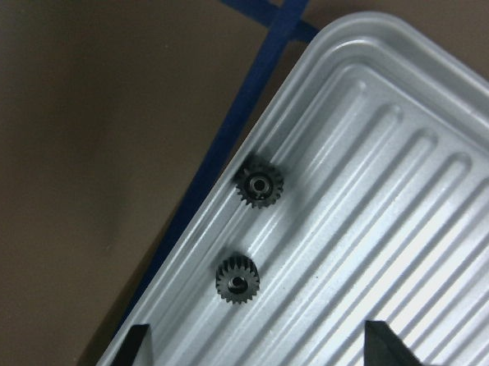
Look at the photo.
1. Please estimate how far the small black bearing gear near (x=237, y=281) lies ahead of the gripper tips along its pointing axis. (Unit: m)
0.031
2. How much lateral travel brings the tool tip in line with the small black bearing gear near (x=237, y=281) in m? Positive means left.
+0.007
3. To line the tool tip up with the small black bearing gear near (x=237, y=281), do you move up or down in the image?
up
